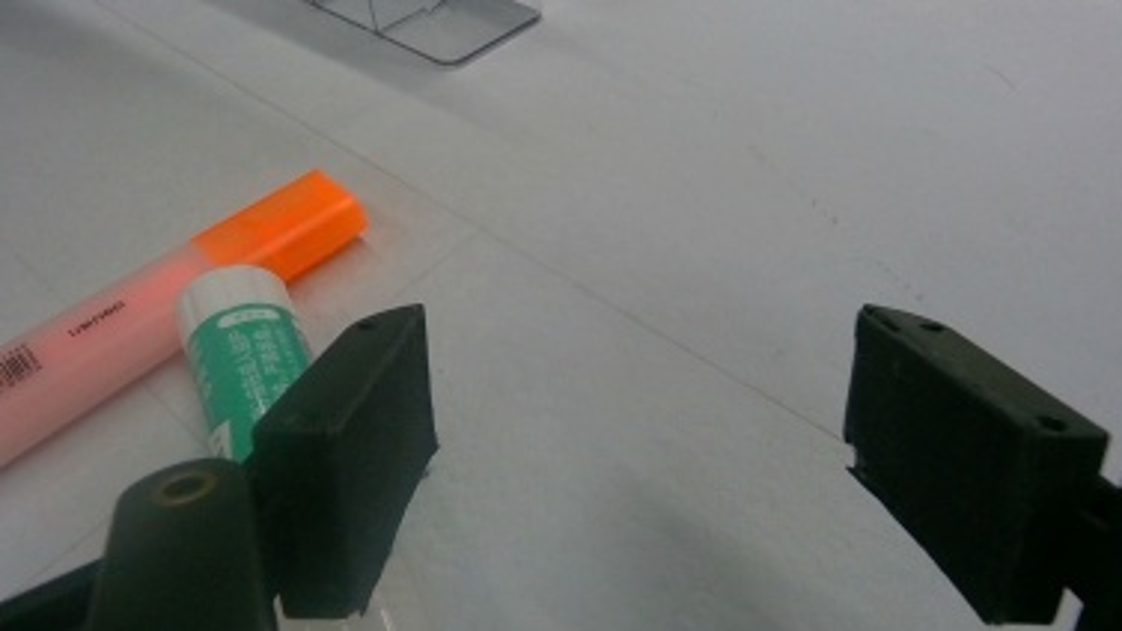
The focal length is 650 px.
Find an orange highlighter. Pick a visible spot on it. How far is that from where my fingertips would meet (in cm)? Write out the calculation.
Where the fingertips would meet: pixel (633, 349), depth: about 11.2 cm
Orange highlighter: pixel (144, 314), depth: about 15.3 cm
Forward = object depth - fingertip depth = 15.3 - 11.2 = 4.1 cm
Right of the fingertips: about -11.3 cm
Down from the fingertips: about -0.6 cm
Straight-line distance = sqrt(forward^2 + right^2 + down^2) = sqrt(4.1^2 + (-11.3)^2 + (-0.6)^2) = 12.0 cm
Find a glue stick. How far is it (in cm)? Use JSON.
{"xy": [242, 346], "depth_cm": 13.5}
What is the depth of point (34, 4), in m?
0.284
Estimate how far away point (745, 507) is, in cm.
14.1
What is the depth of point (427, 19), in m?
0.276
